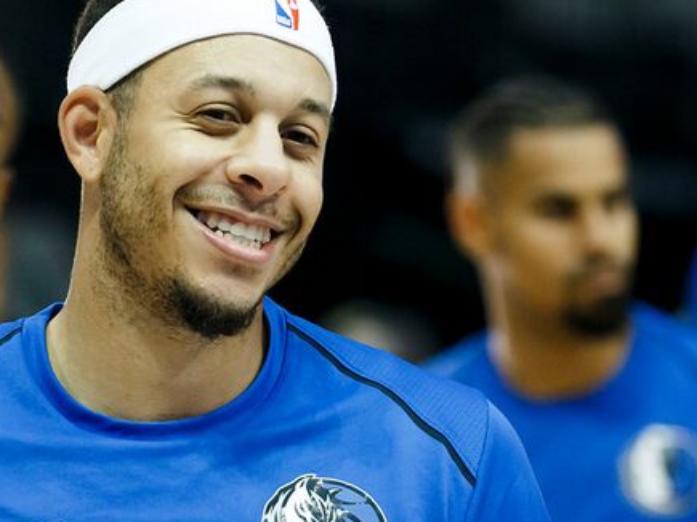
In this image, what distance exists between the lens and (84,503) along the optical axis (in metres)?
5.35

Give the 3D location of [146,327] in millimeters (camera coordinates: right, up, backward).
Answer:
(-280, -92, -5630)

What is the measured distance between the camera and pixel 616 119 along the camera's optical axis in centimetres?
2146

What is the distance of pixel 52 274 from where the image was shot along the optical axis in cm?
1760

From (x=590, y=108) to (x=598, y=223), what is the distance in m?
0.63

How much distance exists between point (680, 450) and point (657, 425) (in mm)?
147

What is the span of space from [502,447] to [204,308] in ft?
1.63

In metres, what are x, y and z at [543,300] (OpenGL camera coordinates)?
(0.44, -0.09, -9.09)

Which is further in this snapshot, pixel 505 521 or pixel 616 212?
pixel 616 212

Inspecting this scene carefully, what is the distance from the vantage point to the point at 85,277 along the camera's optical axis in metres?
5.77

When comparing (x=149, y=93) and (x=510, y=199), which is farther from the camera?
(x=510, y=199)

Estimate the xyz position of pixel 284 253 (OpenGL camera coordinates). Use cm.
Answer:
(-9, 1, -561)

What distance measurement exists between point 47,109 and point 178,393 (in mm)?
18501

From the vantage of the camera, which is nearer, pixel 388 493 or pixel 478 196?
pixel 388 493

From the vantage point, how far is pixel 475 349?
9.57 metres

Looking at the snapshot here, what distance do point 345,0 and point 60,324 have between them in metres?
17.9

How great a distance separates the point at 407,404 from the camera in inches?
226

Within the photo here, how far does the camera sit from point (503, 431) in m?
5.75

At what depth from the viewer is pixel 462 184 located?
10.1m

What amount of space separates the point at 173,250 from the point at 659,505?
10.7 ft

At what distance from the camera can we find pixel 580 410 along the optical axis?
8988mm
